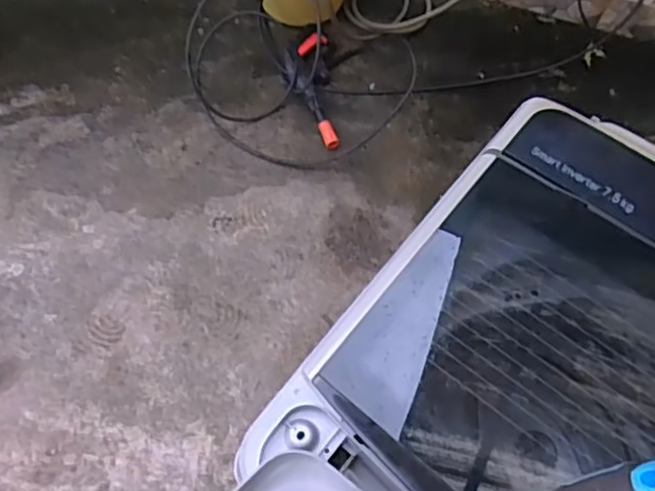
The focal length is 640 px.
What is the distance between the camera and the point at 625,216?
0.632 meters

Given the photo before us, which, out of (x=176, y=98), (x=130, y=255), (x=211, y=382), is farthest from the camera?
(x=176, y=98)

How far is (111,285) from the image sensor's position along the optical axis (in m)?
1.525

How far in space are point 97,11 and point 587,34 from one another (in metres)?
1.414

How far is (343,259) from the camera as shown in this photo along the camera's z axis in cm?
153.7

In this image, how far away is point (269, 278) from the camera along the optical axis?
5.016ft

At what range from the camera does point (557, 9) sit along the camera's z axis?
183.5 cm

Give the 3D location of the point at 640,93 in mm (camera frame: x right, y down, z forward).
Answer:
(853, -415, 1754)

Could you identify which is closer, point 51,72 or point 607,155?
point 607,155

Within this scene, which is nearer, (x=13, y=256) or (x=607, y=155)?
(x=607, y=155)

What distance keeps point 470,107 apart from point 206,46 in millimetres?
734

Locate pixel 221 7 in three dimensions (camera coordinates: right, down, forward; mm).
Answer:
(-306, -686, 1857)

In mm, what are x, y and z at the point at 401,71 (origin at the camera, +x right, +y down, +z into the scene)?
(207, -488, 1803)

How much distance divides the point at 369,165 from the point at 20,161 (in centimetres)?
89.7

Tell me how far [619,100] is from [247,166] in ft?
3.376

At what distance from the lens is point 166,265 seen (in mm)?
1540

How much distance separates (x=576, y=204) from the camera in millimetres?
640

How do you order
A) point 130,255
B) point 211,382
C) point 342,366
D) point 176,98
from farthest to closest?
1. point 176,98
2. point 130,255
3. point 211,382
4. point 342,366

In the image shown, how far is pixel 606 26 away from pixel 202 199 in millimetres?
1217

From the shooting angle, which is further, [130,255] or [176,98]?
[176,98]

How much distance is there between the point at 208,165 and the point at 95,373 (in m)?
0.576

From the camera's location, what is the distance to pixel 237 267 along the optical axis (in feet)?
5.068

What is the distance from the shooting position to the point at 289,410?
57.9cm
